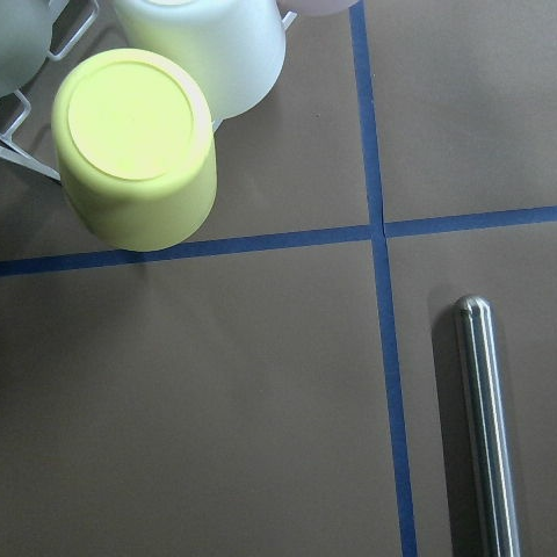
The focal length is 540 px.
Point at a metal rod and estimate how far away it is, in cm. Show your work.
Pixel: (475, 325)
Edges: (471, 429), (504, 425)
Span in the image = √((504 − 471)² + (429 − 425)²) = 33 px
Physical span ≈ 1.9 cm
Distance = focal length × physical span ÷ span in the image = 540 × 1.9 ÷ 33 = 31.1 cm
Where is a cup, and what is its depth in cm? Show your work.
Pixel: (132, 130)
Edges: (59, 160), (213, 138)
Span in the image = √((213 − 59)² + (160 − 138)²) = 156 px
Physical span ≈ 5.5 cm
Distance = focal length × physical span ÷ span in the image = 540 × 5.5 ÷ 156 = 19.0 cm
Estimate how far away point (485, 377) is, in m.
0.33
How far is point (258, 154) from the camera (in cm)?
35.0
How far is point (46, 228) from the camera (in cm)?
35.0
